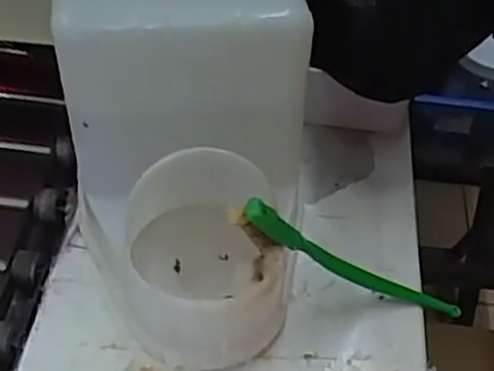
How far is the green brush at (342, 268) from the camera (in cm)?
42.5
